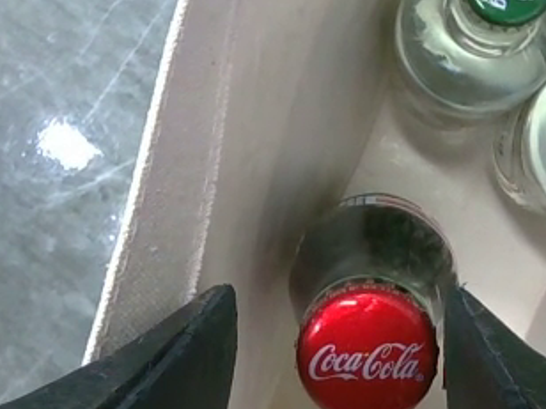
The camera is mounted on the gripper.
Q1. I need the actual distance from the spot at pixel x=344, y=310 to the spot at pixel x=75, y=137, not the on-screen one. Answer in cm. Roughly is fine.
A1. 30

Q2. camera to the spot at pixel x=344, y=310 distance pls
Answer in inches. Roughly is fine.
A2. 5

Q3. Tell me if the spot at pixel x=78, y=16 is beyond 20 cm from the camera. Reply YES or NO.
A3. YES

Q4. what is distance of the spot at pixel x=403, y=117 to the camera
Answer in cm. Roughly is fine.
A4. 37

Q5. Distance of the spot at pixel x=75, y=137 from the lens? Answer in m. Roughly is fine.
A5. 0.40

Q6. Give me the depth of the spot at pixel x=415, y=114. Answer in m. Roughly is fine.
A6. 0.33

